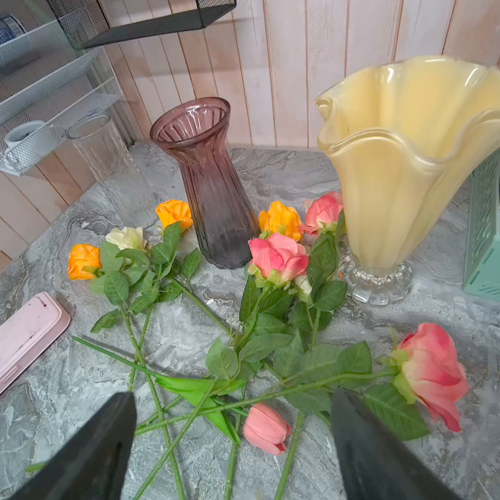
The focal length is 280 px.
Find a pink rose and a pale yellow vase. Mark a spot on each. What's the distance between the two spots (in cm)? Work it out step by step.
Pink rose: pixel (430, 379), depth ~ 25.5 cm
Pale yellow vase: pixel (419, 117), depth ~ 26.0 cm
Offset in the image plane ~ 22.6 cm
Depth offset = 26.0 - 25.5 = 0.5 cm
Straight-line distance = sqrt(offset in the image plane**2 + depth offset**2) = sqrt(22.6**2 + 0.5**2) = 22.6 cm
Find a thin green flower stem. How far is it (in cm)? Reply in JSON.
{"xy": [191, 417], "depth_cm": 30.1}
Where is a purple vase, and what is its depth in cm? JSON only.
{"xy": [208, 167], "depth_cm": 33.6}
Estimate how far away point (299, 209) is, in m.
0.504
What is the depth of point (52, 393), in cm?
39.5
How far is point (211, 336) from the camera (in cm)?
39.2
